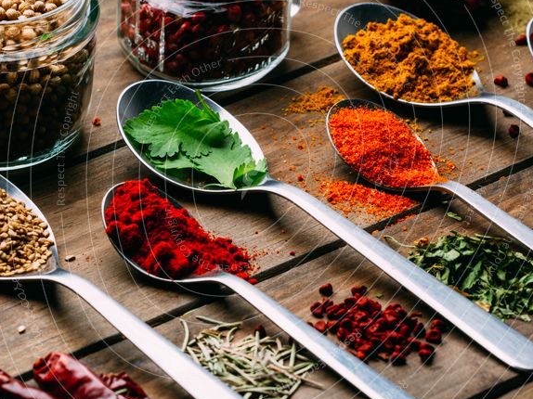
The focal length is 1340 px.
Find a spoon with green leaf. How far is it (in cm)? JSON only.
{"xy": [247, 173], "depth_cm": 47.1}
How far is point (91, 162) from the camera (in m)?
0.490
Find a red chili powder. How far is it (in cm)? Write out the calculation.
Location: (167, 235)
Opposite edges: (110, 205), (247, 277)
Apparent span = sqrt((247 - 110)^2 + (277 - 205)^2) = 155 px
True span ≈ 5.1 cm
Distance from the camera = focal length * true span / apparent span = 1340 * 5.1 / 155 = 44.1 cm
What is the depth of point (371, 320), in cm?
42.8
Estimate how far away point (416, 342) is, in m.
0.423
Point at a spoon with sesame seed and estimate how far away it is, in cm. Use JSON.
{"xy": [78, 285], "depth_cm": 42.9}
